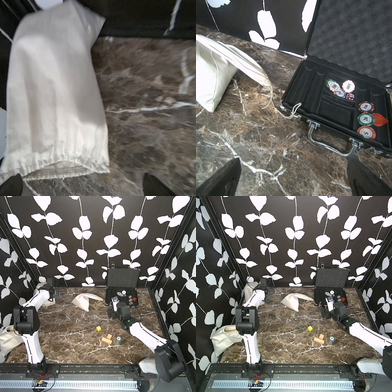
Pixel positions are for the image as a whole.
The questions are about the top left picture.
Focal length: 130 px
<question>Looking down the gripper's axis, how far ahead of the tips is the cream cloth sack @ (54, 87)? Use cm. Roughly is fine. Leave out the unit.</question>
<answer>13</answer>
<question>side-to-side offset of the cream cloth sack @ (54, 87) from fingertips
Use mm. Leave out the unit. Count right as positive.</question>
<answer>-42</answer>
